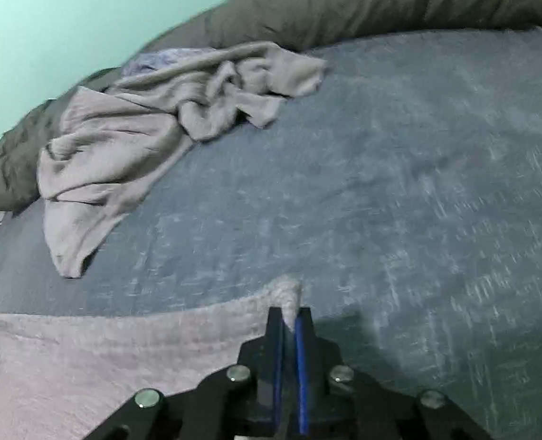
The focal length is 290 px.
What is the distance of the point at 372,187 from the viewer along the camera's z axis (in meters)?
0.220

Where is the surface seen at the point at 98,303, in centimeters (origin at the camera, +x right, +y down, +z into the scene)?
(-18.5, 8.5, 26.1)

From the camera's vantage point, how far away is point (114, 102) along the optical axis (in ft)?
1.351

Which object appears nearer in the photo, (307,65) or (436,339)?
(436,339)

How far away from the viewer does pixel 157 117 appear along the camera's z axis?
1.346ft

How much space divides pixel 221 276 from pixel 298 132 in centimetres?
18.5

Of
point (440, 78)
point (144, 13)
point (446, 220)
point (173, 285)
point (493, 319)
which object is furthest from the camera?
point (144, 13)

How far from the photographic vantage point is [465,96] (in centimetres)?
24.9

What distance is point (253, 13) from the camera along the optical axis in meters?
0.429

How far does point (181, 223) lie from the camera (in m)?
0.289

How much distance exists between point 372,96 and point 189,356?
0.326m

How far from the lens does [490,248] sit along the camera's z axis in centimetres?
14.5

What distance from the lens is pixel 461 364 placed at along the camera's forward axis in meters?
0.112

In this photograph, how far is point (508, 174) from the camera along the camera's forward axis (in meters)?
0.170

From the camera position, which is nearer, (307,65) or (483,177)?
(483,177)

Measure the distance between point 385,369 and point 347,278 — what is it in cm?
6.4

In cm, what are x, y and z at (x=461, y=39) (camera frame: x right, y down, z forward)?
(30.4, -30.7, 33.3)

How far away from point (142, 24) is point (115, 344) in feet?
2.906

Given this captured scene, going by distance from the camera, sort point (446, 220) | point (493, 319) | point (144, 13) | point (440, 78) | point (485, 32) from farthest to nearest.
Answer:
point (144, 13) > point (485, 32) > point (440, 78) > point (446, 220) > point (493, 319)

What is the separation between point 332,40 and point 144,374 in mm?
524

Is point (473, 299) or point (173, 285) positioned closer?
point (473, 299)

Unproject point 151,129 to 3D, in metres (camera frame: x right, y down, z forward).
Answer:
(-0.181, -0.138, 0.399)

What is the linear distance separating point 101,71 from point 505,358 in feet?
3.348
